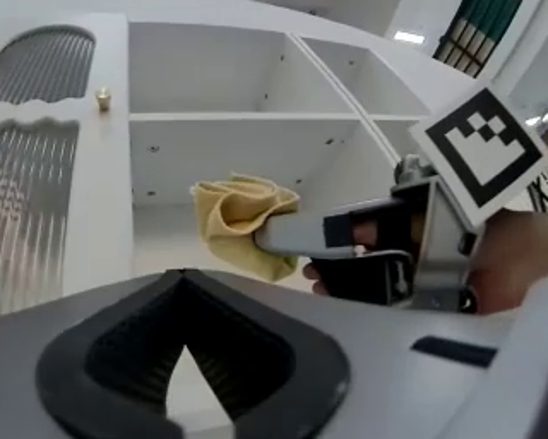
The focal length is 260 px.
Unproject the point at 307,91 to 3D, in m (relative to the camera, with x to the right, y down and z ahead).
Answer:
(0.087, -0.273, 0.544)

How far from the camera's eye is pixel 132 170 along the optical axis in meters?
0.35

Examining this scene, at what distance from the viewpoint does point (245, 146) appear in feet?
1.30

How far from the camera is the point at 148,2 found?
938 mm

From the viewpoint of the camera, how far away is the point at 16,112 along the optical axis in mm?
181

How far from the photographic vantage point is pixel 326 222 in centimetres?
17.6

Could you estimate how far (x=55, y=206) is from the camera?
0.18 m

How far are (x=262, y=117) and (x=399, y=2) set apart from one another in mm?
5279

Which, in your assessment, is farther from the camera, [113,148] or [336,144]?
[336,144]

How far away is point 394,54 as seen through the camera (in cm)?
140.7

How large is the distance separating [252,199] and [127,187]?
0.12 meters

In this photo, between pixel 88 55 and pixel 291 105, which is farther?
pixel 291 105

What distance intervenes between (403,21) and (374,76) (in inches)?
193.35

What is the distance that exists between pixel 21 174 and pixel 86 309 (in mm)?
225

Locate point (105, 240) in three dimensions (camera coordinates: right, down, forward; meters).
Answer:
(-0.135, 0.025, 0.189)

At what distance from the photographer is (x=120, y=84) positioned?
0.26 m

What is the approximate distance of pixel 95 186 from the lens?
0.660ft

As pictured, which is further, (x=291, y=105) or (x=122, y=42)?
(x=291, y=105)

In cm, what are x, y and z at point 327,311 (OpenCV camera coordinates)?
(1.8, 2.9, 8.9)

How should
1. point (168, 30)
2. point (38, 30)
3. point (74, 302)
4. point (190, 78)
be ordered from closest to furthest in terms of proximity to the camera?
point (74, 302)
point (38, 30)
point (168, 30)
point (190, 78)

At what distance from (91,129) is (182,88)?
1.352 ft

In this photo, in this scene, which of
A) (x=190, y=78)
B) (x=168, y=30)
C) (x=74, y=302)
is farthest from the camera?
(x=190, y=78)

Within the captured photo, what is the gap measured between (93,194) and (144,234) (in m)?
0.27
